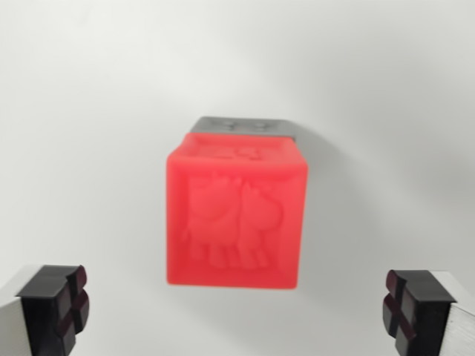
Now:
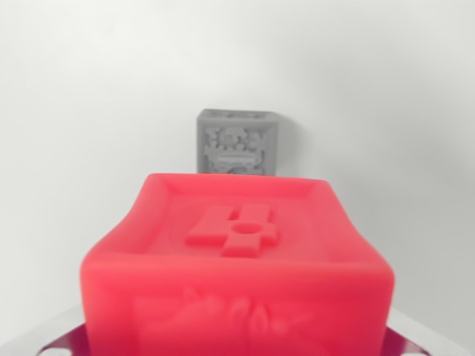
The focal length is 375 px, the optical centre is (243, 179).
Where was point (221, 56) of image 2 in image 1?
[222, 51]
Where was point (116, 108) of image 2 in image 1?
[92, 116]
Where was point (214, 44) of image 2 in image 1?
[214, 35]
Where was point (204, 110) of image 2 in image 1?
[202, 117]
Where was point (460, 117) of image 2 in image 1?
out of view
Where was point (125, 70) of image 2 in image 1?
[102, 69]
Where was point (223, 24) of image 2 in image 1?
[224, 11]
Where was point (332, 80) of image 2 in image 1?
[361, 81]
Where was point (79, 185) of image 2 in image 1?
[49, 208]
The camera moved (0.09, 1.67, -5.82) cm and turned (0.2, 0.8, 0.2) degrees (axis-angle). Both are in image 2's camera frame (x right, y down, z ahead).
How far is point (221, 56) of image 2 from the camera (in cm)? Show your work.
In image 1: (222, 51)
Lens distortion: small
With the camera's turn undone = (222, 51) rotated by (-0.2, -0.8, -0.2) degrees = (216, 52)
Shift in x = 216 - 221 = -5 px, too small to triangulate
Depth by eye ≈ 28.9 cm
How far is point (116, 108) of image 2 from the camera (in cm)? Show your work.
In image 1: (92, 116)
Lens distortion: small
With the camera's turn undone = (92, 116) rotated by (-0.2, -0.8, -0.2) degrees = (86, 118)
Shift in x = 86 - 116 = -30 px
Pixels from centre = 86 - 243 = -157 px
Depth = (focal length · move right - pixels from centre · move ahead) / shift = (375 · 0.09 - (-157) · (-5.82)) / (-30) = (33.75 - 913.74) / (-30) = -879.99 / (-30) = 29.3 cm
